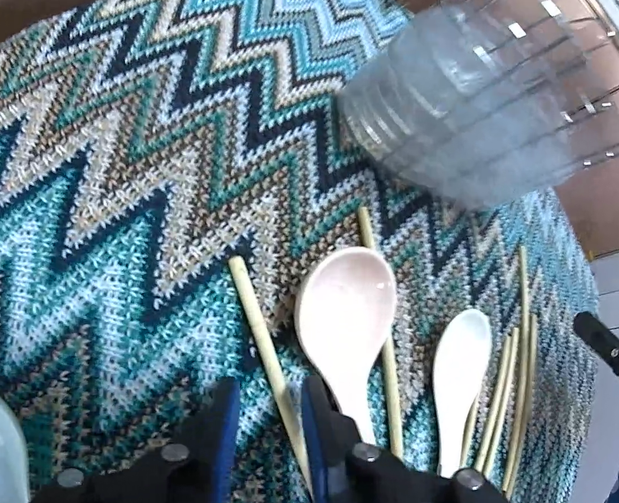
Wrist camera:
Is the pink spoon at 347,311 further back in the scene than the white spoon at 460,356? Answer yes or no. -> No
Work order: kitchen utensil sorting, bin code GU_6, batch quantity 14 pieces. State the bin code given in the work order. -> The bin code is GU_6.
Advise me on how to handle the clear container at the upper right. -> Grip it gently but steadily around its sides, since it may be breakable.
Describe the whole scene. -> A surface is covered by a knitted or crocheted cloth with teal, navy, beige and white zigzags. Two pale spoons and several thin light-coloured sticks lie on it, with a clear container and dark wire bars at the upper right. Dark gripper fingers with blue edges reach in from the bottom.
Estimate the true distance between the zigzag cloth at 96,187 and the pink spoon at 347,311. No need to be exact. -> 11 centimeters
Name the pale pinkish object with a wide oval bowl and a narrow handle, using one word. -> Spoon
